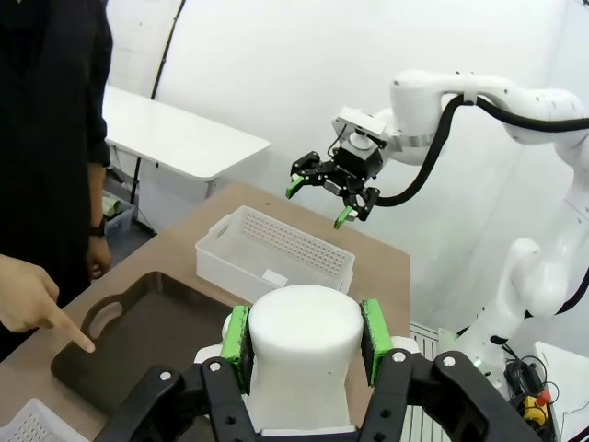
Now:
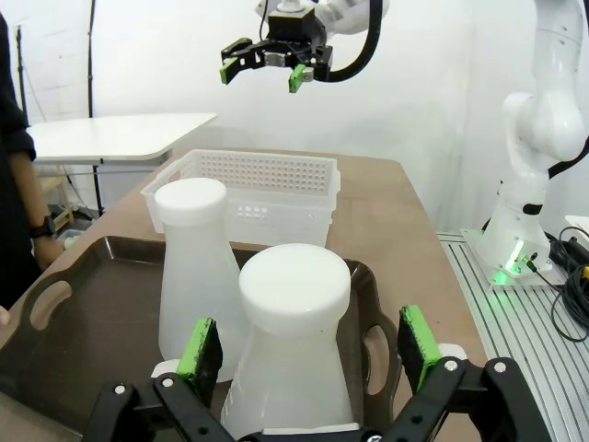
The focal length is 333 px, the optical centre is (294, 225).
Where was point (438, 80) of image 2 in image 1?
[476, 176]
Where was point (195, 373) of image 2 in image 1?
on the gripper
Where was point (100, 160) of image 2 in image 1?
[156, 164]
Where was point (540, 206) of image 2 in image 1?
[506, 340]
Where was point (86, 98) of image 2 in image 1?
[153, 76]
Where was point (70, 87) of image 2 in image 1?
[141, 56]
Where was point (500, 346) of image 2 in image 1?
[425, 439]
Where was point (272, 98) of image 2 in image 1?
[324, 142]
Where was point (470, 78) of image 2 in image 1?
[506, 184]
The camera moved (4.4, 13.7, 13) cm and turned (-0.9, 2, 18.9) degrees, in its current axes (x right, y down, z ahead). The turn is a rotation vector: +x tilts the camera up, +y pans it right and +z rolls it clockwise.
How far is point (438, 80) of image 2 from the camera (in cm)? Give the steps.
In image 1: (476, 176)
Lens distortion: too large to triangulate
Depth: about 129.4 cm
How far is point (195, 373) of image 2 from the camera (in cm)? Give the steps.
In image 1: it moves with the camera, so can't triangulate
Depth: about 10.7 cm
